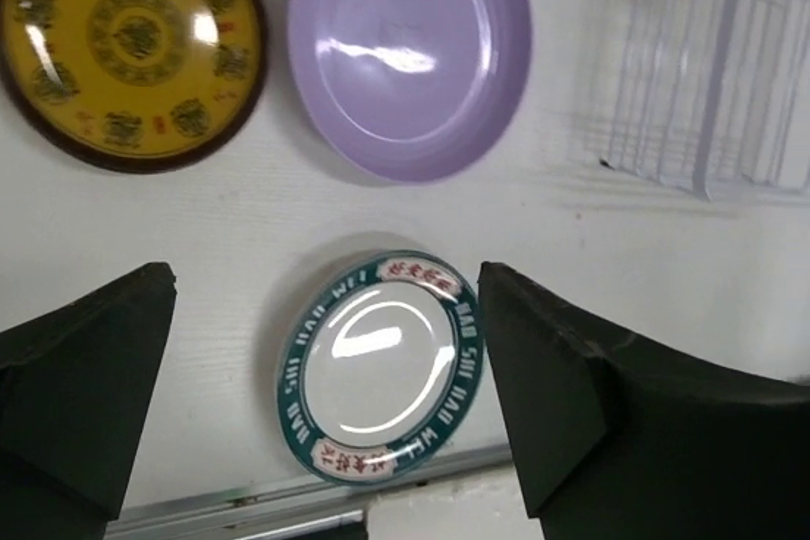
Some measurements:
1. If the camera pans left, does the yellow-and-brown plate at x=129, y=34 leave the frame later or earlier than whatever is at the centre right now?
later
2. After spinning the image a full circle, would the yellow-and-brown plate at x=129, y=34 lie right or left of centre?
left
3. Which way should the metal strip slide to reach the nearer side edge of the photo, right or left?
left
